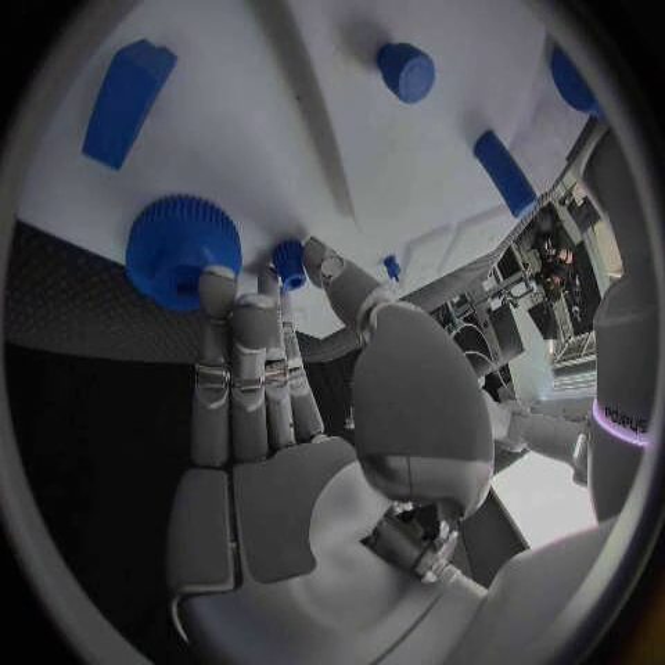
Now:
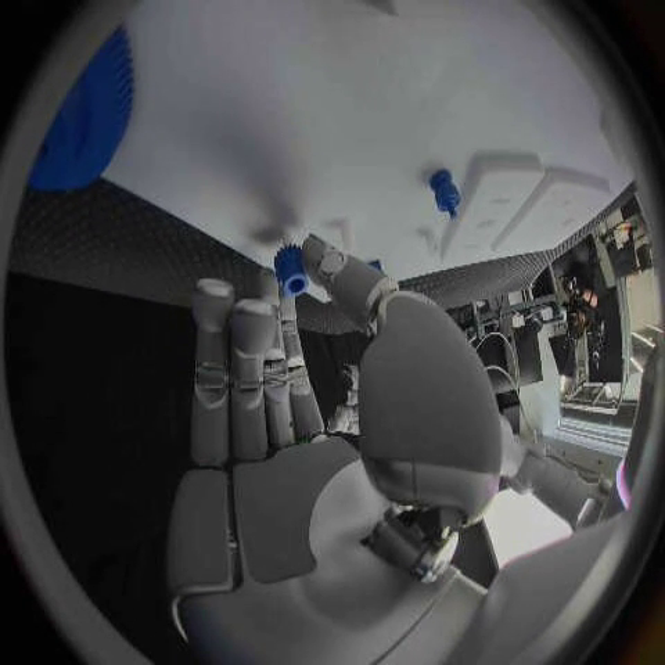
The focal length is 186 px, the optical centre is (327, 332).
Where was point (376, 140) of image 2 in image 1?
[352, 258]
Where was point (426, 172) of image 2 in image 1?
[380, 259]
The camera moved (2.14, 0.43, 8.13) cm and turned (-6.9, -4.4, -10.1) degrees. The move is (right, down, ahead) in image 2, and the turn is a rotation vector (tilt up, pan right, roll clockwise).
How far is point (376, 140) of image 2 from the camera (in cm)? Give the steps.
Match in image 1: (352, 258)
Lens distortion: too large to triangulate
Depth ≈ 6.4 cm
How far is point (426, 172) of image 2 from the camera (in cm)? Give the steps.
Match in image 1: (380, 259)
Lens distortion: too large to triangulate
Depth ≈ 7.9 cm
